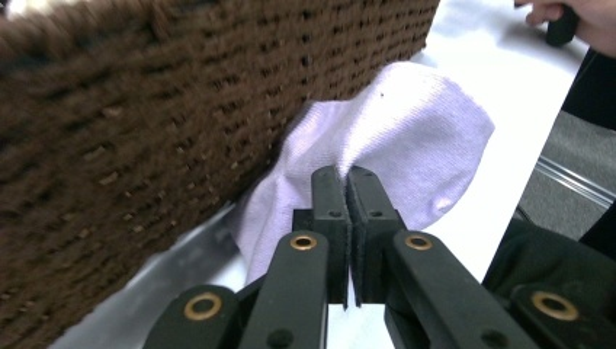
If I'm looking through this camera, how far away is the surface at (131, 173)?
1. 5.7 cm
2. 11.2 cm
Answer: 2.
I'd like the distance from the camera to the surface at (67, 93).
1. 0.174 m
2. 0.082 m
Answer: 2.
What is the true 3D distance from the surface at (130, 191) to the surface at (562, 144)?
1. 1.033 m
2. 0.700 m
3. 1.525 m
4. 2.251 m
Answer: 3.
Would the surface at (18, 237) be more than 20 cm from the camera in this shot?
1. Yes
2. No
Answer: 2.
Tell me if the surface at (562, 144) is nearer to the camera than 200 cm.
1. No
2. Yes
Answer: 2.
